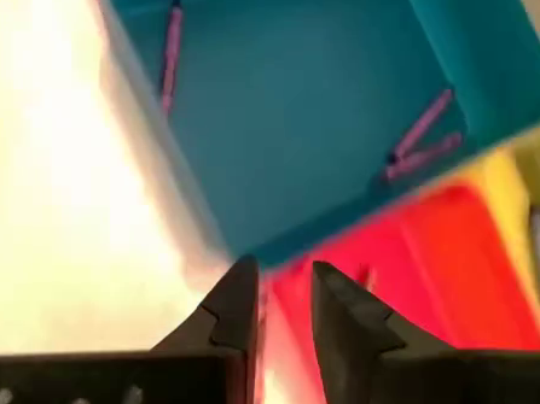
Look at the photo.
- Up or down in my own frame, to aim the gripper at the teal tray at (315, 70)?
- up
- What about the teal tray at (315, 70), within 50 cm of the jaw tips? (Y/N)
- Y
